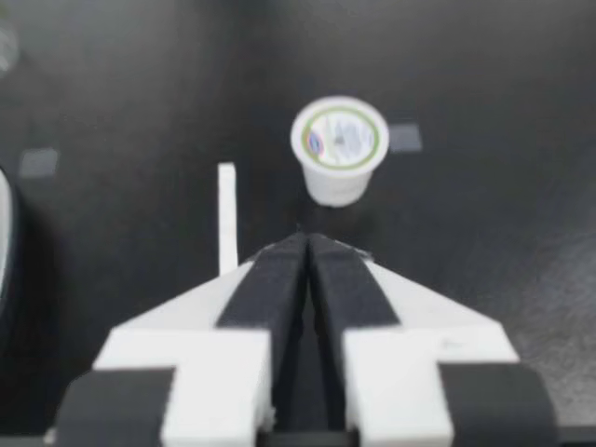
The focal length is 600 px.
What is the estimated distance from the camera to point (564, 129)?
1.060 feet

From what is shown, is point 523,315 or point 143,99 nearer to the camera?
point 523,315

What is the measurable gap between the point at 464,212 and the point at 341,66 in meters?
0.121

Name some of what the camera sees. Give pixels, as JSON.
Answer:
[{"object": "capsule", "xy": [340, 144]}]

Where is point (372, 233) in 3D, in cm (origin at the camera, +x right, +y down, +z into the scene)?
(2.7, 0.6, 28.7)

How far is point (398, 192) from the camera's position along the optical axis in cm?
30.1

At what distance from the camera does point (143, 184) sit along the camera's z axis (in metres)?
0.303

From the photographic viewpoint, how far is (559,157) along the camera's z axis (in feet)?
1.023

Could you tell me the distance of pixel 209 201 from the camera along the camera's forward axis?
297mm

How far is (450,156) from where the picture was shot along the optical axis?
1.028 ft

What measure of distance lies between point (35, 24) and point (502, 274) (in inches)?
12.41

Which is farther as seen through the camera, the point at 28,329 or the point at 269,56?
the point at 269,56

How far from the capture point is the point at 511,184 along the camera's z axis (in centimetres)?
30.2

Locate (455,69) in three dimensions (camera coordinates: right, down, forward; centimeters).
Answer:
(8.2, -8.9, 35.1)

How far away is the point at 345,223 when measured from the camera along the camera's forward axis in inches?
11.43

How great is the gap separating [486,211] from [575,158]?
0.201 ft

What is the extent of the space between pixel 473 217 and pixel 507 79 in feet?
0.338
